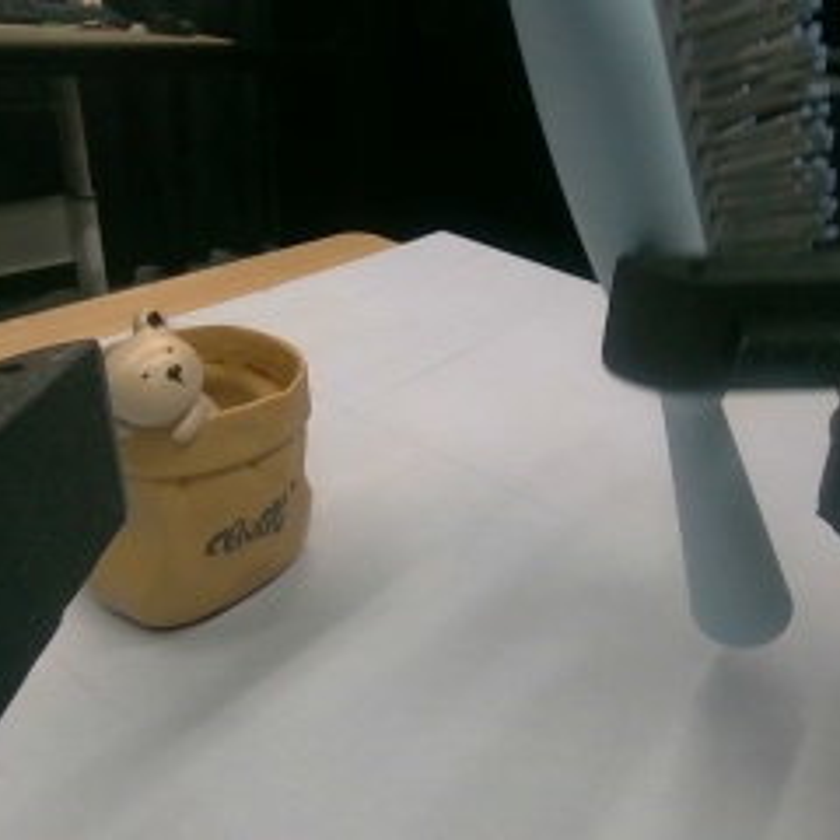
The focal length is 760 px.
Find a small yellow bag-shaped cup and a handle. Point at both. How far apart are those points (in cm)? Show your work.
Small yellow bag-shaped cup: at (208, 481), depth ≈ 23.2 cm
Handle: at (722, 540), depth ≈ 20.3 cm
Offset in the image plane ≈ 14.7 cm
Depth offset = 23.2 − 20.3 = 2.9 cm
Straight-line distance = √(offset in the image plane² + depth offset²) = √(14.7² + 2.9²) = 15.0 cm
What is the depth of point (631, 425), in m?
0.404
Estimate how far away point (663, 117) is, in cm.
11.3
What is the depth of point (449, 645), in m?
0.259
